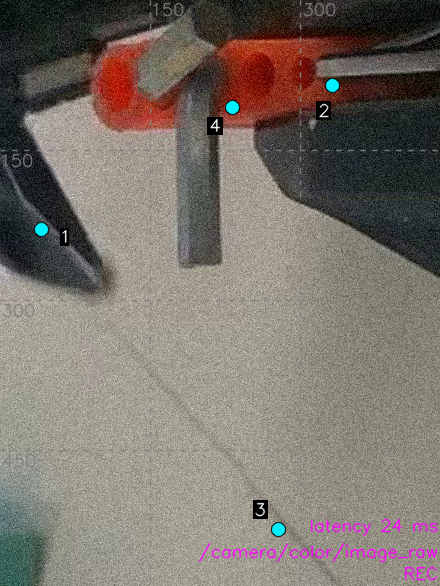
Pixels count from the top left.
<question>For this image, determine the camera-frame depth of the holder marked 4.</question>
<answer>8.4 centimeters</answer>
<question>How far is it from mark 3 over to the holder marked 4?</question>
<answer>34.9 centimeters</answer>
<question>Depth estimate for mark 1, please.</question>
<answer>14.1 centimeters</answer>
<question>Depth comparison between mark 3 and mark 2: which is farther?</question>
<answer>mark 3</answer>
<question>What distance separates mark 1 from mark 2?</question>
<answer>7.4 centimeters</answer>
